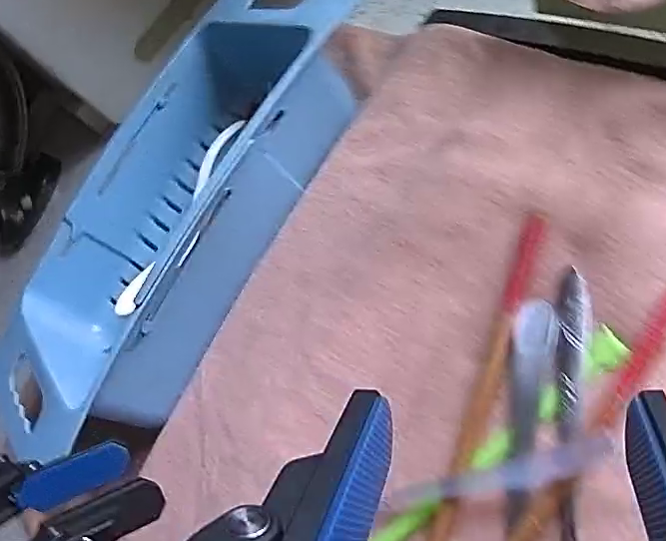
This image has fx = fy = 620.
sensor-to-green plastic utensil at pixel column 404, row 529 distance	22.5 centimeters
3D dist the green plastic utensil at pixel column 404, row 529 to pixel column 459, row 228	13.4 centimeters
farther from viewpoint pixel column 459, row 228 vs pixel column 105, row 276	pixel column 105, row 276
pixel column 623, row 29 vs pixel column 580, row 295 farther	pixel column 623, row 29
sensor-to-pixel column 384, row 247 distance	29.8 centimeters
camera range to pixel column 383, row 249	29.8 centimeters
